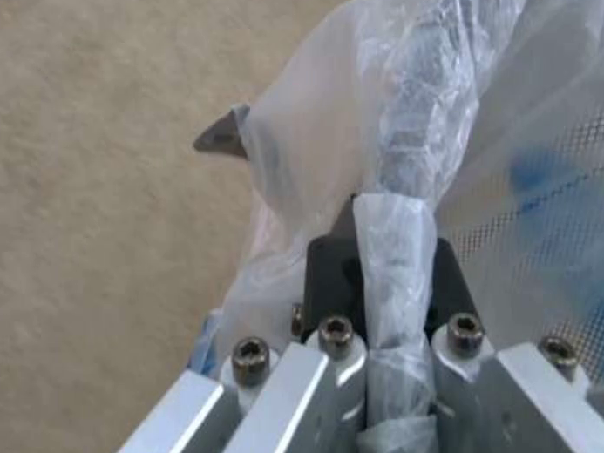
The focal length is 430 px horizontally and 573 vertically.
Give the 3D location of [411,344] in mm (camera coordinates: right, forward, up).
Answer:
(26, 98, -21)

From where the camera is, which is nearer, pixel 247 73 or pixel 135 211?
pixel 135 211

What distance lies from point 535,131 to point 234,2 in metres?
0.503

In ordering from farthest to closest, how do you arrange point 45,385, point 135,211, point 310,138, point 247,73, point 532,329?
point 247,73
point 135,211
point 45,385
point 532,329
point 310,138

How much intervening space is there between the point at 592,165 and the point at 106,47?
1.697 feet

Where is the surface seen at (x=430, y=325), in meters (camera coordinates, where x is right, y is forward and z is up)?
(0.032, 0.104, -0.018)

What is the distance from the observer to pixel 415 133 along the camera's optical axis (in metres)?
0.114

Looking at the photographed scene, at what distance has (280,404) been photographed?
78 mm

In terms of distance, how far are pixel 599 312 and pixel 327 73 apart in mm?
177

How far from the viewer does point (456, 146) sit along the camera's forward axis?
11.9 cm

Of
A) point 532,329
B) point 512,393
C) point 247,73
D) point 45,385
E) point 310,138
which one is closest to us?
point 512,393

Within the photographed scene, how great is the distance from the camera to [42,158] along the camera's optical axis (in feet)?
1.494

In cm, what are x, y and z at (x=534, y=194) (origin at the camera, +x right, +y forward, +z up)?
(11.9, 21.1, 1.2)

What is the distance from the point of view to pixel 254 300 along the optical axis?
153 mm

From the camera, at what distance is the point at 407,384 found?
93 millimetres

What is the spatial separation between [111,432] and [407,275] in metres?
0.352

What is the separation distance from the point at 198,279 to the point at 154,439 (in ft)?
1.249

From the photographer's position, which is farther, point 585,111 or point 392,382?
point 585,111

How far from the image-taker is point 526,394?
0.074 metres

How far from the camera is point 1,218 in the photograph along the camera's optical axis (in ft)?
1.383

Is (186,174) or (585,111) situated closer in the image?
(585,111)

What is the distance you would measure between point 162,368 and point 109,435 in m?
0.059

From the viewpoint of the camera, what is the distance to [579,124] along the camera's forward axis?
181mm
